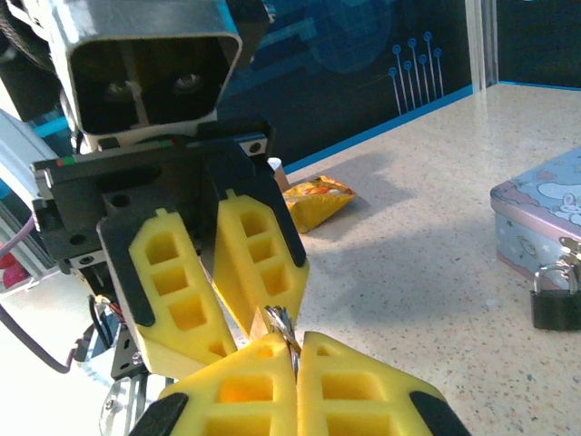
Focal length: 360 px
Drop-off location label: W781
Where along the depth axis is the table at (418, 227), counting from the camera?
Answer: 42.7 cm
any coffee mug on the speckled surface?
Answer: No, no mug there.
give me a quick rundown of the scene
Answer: Yellow gripper fingers at the bottom meet around a small metal item, next to another robot gripper with yellow fingers on the left. Behind them is a pale speckled tabletop with a shiny yellow-orange packet, and a pastel decorated tin with a dark padlock at the right. A dark panel with blue circuit-style graphics runs along the back.
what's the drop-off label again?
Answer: The drop-off label is W781.
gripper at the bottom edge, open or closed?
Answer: Its yellow fingers are closed together, with a small shiny metal item at the tips.
